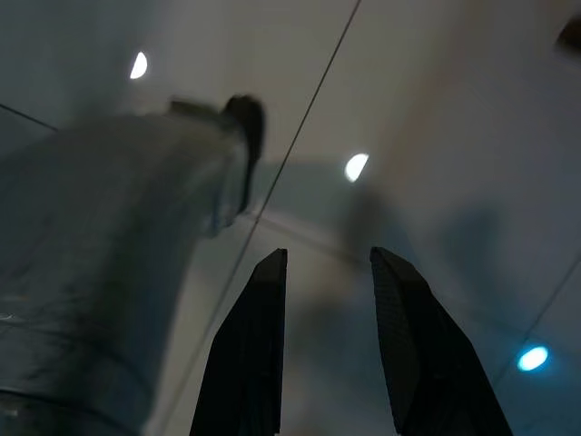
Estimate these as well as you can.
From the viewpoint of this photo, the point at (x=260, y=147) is 62.2 centimetres away.
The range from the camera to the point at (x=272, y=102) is 60.1 centimetres.
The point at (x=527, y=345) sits 76.4 centimetres from the camera.
